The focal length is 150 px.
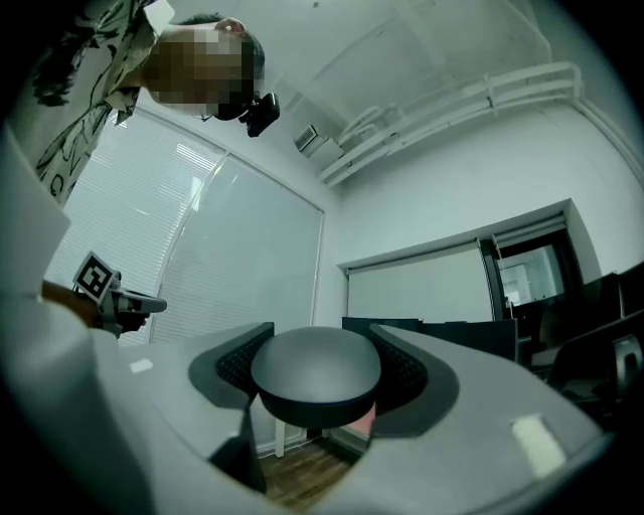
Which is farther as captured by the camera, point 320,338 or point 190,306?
point 190,306

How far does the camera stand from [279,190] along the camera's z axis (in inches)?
53.59

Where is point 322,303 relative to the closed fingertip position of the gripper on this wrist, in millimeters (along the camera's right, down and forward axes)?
(11, 415, 1296)

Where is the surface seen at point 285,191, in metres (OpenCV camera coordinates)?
(-0.361, -0.613, 1.408)

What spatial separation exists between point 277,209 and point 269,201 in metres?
0.10

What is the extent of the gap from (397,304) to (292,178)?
158.2 centimetres

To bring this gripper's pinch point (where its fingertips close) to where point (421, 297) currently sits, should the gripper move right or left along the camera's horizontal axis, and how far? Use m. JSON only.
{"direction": "right", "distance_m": 0.794}

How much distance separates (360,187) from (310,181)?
645 millimetres

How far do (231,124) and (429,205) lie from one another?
6.456 ft

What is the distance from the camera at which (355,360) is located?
0.253ft

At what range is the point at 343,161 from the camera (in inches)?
59.51

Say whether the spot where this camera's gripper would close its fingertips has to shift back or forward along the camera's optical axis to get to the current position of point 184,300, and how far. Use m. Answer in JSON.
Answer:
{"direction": "forward", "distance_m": 0.590}

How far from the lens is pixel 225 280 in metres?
0.90

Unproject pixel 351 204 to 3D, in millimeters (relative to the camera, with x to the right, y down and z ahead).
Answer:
(369, -617, 1828)

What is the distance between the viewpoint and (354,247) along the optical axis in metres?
1.55

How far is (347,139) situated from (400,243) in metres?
1.30

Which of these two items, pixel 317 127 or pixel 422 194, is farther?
pixel 317 127

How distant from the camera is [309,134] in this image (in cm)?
149.6

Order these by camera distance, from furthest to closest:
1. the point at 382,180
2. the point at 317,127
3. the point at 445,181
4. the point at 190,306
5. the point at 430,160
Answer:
the point at 317,127 > the point at 382,180 > the point at 430,160 > the point at 445,181 > the point at 190,306

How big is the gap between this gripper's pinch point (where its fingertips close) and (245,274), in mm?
1051

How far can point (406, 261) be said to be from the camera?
1.25 metres

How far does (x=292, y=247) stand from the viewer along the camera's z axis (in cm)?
133.9

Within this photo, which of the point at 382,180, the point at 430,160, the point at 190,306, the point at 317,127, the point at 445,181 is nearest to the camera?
the point at 190,306

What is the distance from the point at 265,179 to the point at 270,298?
1.05 meters

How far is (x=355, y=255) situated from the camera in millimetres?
1510

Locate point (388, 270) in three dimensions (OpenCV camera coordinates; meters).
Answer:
(0.625, 0.151, 1.352)

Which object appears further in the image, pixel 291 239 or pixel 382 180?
pixel 382 180
